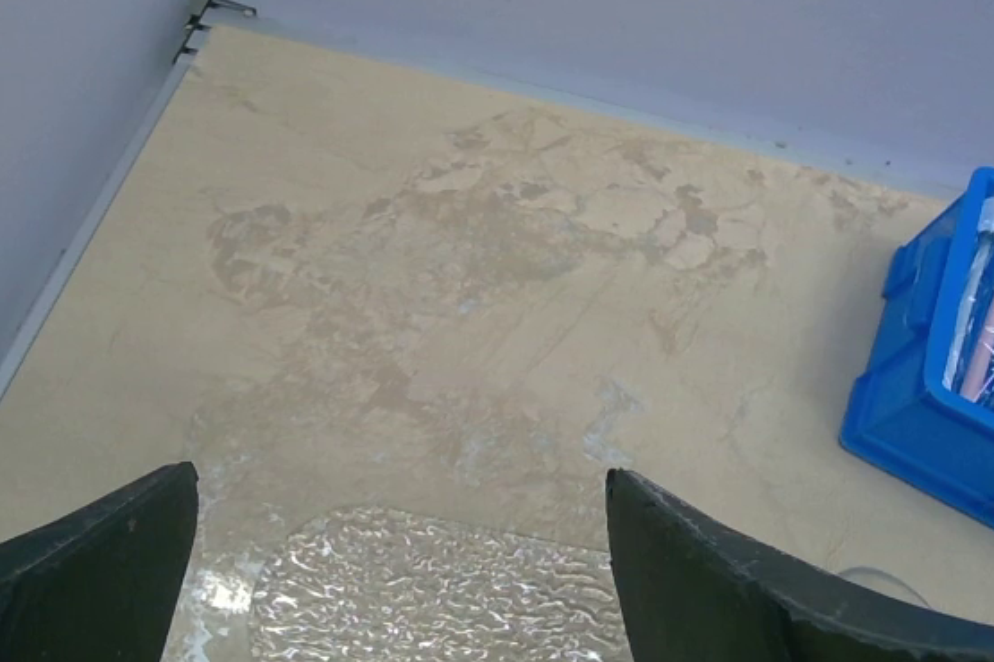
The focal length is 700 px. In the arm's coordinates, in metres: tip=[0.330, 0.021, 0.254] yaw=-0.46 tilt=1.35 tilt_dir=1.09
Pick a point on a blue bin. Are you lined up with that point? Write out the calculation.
Blue bin: at (917, 430)
Going straight down, the gripper lands at: (373, 641)
Gap right in the image ≈ 0.305 m
Gap up in the image ≈ 0.108 m
Image right, in the arm's axes = (cos(yaw), sin(yaw)) = (cos(-0.46), sin(-0.46)) = (0.896, -0.444)
Image up, in the arm's axes = (-sin(yaw), cos(yaw)) = (0.444, 0.896)
Move = gap right * image right + gap up * image up = 0.305 * (0.896, -0.444) + 0.108 * (0.444, 0.896) = (0.321, -0.039) m
Goal = tip + move = (0.330, 0.021) + (0.321, -0.039) = (0.651, -0.018) m
Distance to move = sqrt(0.321^2 + (-0.039)^2) = 0.323 m
Lined up (within 0.02 m)? 0.323 >= 0.02, so no
